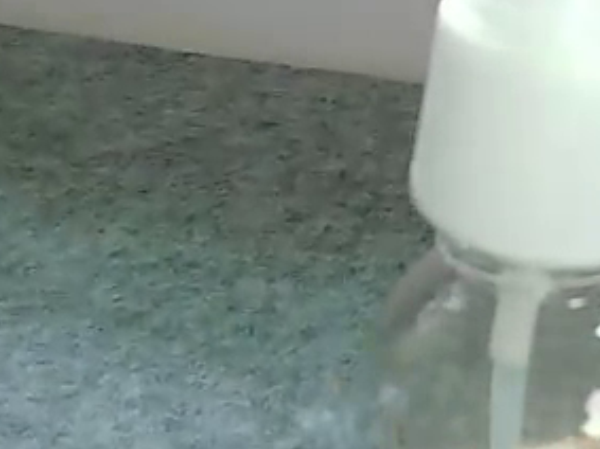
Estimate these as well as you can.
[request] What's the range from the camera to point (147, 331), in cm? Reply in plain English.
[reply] The camera is separated from point (147, 331) by 23.5 cm.
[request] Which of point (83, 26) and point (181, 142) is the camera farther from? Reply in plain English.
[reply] Of point (83, 26) and point (181, 142), the more remote from the camera is point (83, 26).
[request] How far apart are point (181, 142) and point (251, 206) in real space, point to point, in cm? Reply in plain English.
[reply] Straight-line distance, point (181, 142) to point (251, 206): 4.4 cm.
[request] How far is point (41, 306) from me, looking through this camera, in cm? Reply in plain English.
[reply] The camera sees point (41, 306) at a depth of 24.7 cm.
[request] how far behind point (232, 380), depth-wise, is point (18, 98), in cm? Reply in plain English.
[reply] The depth gap between point (232, 380) and the farther point (18, 98) is 12.0 cm.
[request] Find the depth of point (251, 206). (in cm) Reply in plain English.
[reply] In this image, the depth of point (251, 206) is roughly 27.5 cm.
